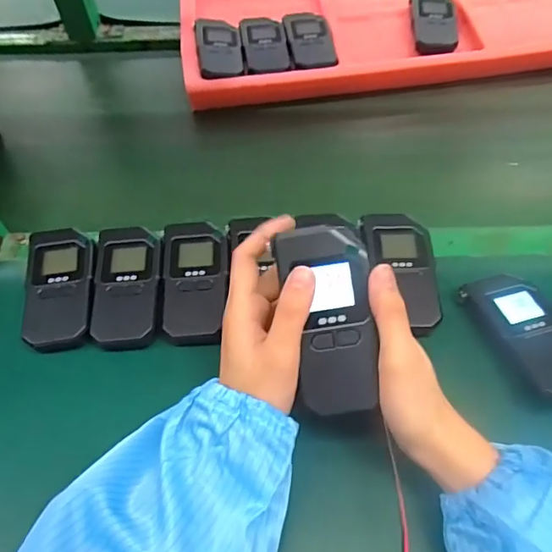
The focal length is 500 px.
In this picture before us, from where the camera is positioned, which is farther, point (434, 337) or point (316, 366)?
point (434, 337)

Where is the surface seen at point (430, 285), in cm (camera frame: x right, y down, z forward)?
(12.9, 0.8, 41.4)

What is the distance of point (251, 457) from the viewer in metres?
0.288

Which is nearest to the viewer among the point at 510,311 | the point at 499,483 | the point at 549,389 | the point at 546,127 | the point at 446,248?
the point at 499,483

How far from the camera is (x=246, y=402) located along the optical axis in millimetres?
301

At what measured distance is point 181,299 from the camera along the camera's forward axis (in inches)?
16.33

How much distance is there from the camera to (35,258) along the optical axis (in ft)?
1.440

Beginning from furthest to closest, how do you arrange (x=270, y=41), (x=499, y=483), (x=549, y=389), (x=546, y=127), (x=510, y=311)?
1. (x=546, y=127)
2. (x=270, y=41)
3. (x=510, y=311)
4. (x=549, y=389)
5. (x=499, y=483)

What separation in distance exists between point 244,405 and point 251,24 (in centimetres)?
53.9

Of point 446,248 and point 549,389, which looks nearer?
point 549,389

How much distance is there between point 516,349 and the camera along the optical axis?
0.372 meters

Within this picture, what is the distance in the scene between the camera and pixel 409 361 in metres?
0.296

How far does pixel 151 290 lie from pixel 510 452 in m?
0.290

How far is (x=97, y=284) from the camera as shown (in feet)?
1.384

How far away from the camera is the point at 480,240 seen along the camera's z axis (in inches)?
18.25

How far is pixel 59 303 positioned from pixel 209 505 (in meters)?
0.222

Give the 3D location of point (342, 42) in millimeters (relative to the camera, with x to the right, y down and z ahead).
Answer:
(86, -300, 637)

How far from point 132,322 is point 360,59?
437 millimetres

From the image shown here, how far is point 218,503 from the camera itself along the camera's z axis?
0.933ft

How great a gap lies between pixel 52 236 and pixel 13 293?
66 mm

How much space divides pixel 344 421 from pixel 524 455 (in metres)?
0.120

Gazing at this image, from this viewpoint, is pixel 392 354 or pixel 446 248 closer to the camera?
pixel 392 354

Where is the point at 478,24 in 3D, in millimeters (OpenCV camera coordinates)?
(290, -361, 709)
